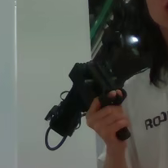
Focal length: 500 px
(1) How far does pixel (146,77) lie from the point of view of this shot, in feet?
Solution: 3.7
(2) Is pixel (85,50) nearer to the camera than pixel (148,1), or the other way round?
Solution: pixel (148,1)
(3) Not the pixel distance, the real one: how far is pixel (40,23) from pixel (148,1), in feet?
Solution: 2.9
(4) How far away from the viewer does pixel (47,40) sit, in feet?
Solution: 6.3
